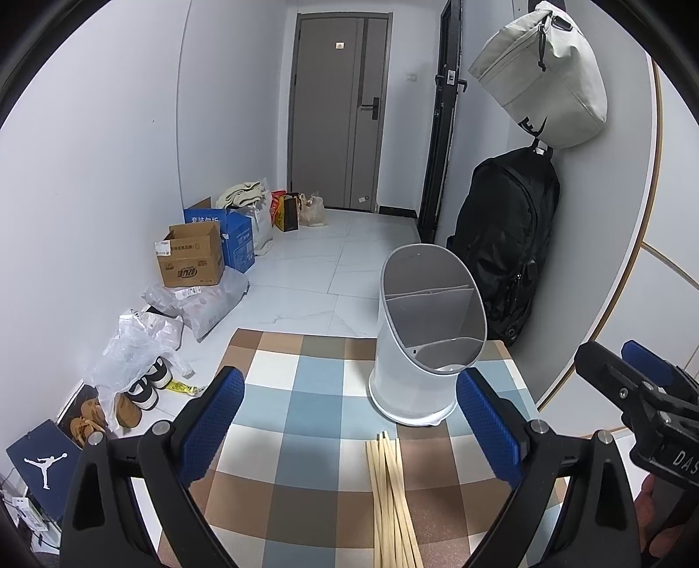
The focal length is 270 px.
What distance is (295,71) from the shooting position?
1.753 metres

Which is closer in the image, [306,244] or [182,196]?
[182,196]

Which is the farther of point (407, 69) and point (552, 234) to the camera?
point (407, 69)

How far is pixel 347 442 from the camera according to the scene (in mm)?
266

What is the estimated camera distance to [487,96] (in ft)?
2.214

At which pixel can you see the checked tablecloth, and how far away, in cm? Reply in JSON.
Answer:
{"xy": [305, 414], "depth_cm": 29.2}

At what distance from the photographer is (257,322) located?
1056mm

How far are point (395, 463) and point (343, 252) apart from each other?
1.500m

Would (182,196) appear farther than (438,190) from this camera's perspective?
Yes

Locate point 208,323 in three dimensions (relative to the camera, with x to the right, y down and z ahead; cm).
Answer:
(-54.8, 9.7, 94.2)

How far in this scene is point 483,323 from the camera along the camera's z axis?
25.6 centimetres

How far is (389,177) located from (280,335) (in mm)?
2244

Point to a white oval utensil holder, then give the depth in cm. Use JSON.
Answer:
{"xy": [425, 331], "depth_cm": 28.0}

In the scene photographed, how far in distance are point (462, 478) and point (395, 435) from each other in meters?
0.094

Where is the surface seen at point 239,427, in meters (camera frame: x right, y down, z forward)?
(-0.125, 0.148, 0.263)

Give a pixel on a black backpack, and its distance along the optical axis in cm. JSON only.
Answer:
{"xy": [506, 235], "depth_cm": 38.7}

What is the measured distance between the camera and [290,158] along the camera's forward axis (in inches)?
88.80

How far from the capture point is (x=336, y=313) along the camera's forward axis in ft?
3.776

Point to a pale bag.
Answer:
[545, 74]

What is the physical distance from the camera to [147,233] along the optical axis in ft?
2.835

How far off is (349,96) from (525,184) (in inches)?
86.91
